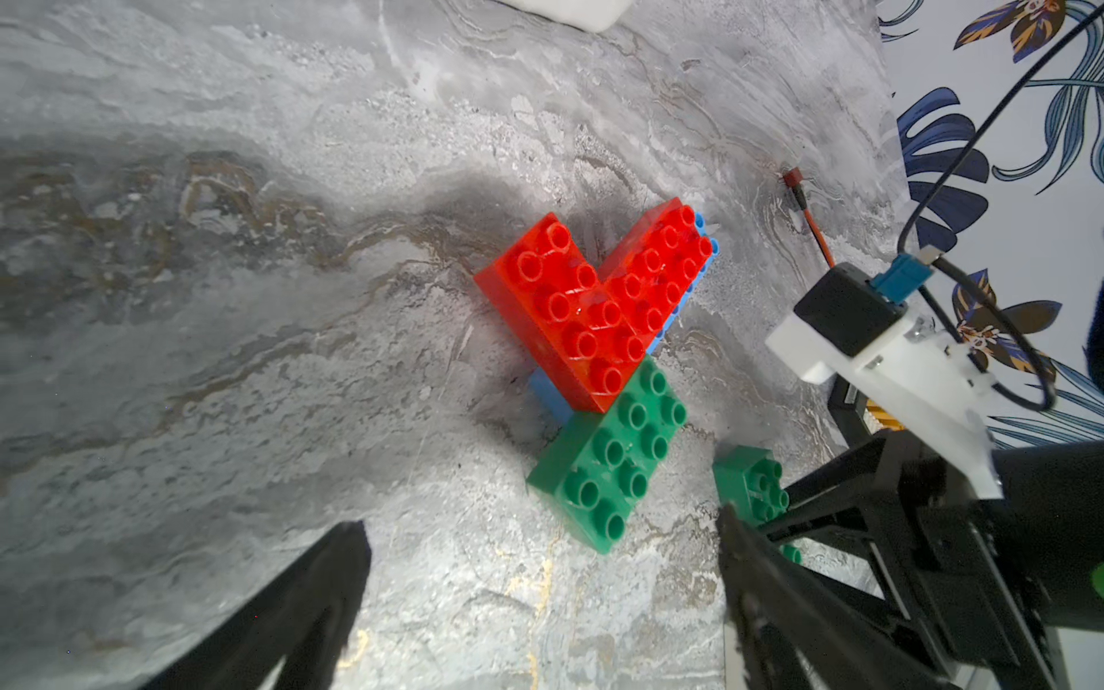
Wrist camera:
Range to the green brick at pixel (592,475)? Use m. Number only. 0.131
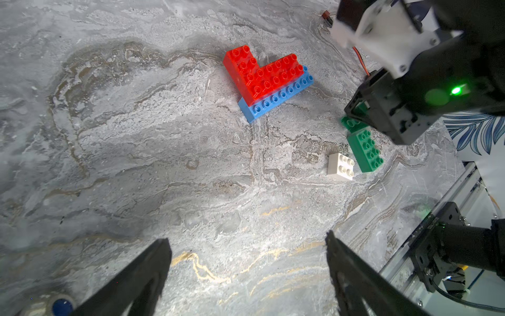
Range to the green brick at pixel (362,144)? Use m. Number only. 0.295
